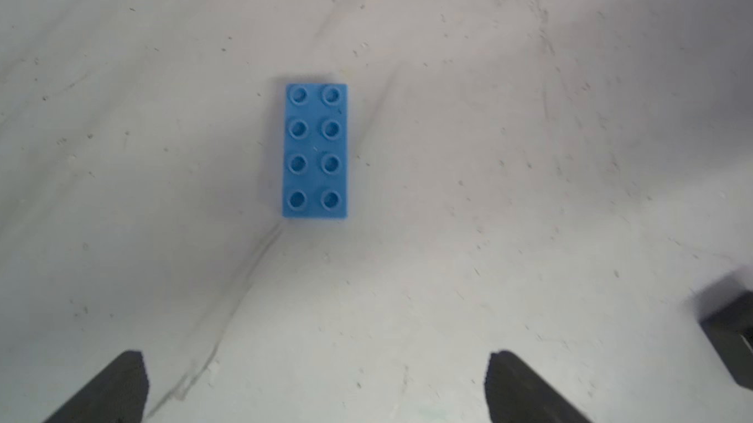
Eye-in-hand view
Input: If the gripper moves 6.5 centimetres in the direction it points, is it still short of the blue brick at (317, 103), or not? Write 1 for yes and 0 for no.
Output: 1
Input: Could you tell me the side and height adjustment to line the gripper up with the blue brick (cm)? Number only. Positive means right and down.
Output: (-0.2, -2.8)
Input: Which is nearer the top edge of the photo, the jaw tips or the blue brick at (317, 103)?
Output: the blue brick at (317, 103)
